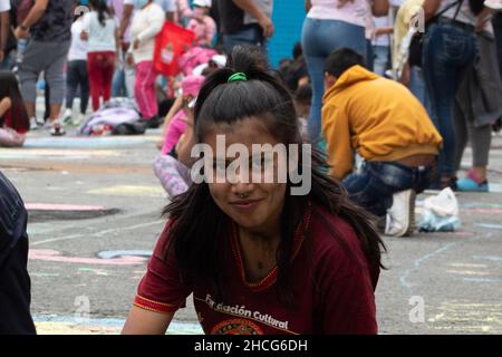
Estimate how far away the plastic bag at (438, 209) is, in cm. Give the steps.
Endpoints: (446, 187), (446, 231)
Physical size ≈ 26.2 cm
Size in pixels = 231 - 187 = 44 px
Focal length ≈ 1770 px
Distance = focal length × physical size / size in pixels = 1770 × 26.2 / 44 = 1054.0 cm
